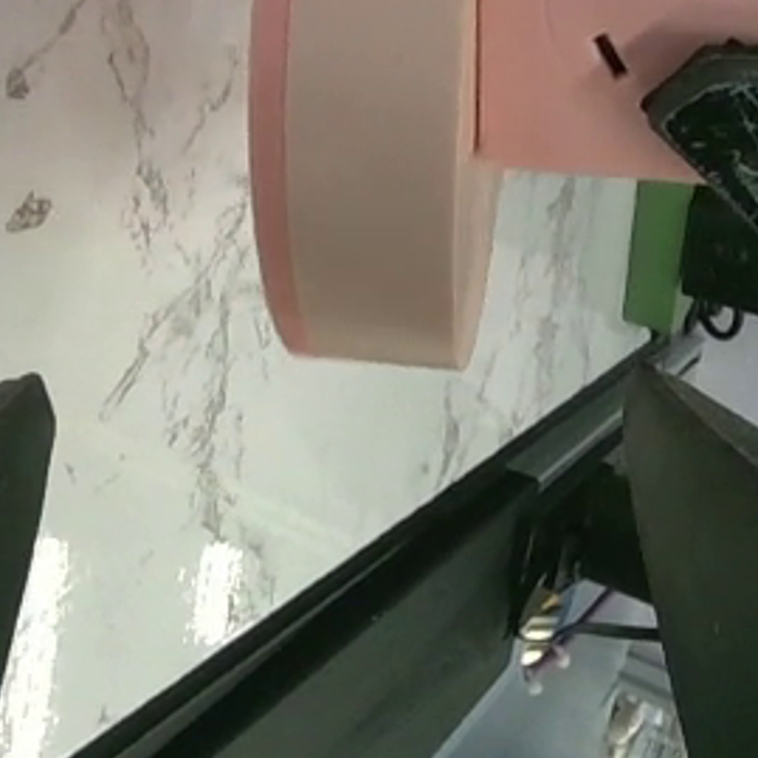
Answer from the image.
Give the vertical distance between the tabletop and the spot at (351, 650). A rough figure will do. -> It's 0 inches up.
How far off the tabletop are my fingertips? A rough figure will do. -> I'd estimate 3 inches.
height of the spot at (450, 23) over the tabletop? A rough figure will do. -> Its height is 3 inches.
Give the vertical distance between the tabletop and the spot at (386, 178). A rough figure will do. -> Its height is 3 inches.
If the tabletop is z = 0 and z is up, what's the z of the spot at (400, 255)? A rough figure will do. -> Its height is 3 inches.
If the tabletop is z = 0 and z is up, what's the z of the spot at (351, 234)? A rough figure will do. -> It's 3 inches up.
